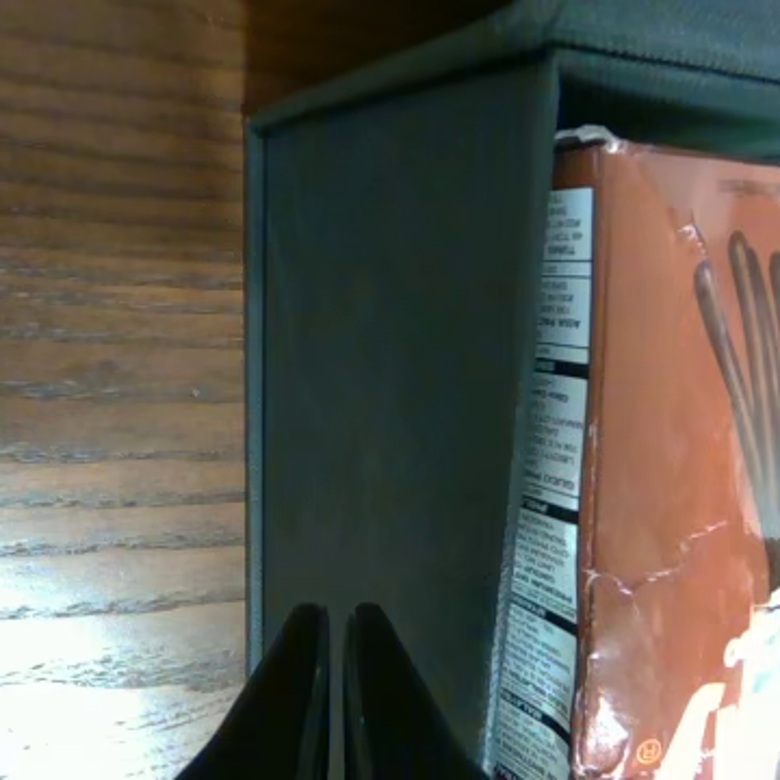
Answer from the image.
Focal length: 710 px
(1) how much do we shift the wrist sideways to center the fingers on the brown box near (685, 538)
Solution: 4.3 cm right
